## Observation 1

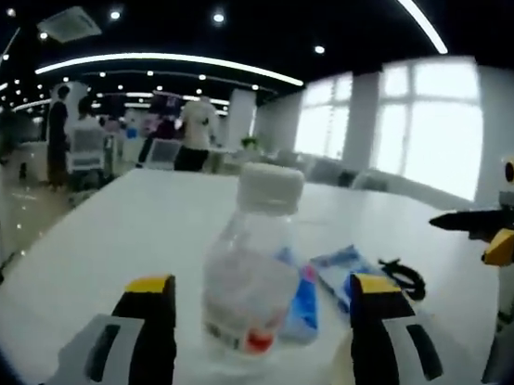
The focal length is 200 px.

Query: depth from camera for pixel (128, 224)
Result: It's 33.6 cm away.
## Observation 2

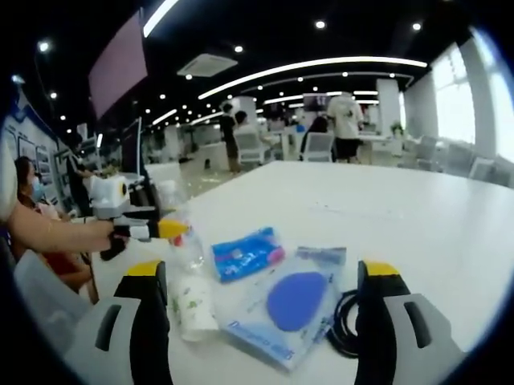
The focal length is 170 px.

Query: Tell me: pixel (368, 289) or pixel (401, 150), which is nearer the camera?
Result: It's pixel (368, 289).
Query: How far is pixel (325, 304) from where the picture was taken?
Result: Depth: 18.1 cm.
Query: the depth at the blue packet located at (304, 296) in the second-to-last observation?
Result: The blue packet located at (304, 296) in the second-to-last observation sits about 22.6 cm away.
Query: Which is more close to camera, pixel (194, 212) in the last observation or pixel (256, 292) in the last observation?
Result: Pixel (256, 292) in the last observation is closer.
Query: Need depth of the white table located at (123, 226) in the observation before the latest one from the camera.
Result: Roughly 32.5 cm.
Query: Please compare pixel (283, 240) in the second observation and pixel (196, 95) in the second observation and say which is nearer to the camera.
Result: It looks like pixel (283, 240) in the second observation is nearer.
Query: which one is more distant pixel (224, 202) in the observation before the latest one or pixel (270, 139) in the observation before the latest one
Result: Pixel (270, 139) in the observation before the latest one, it's more distant.
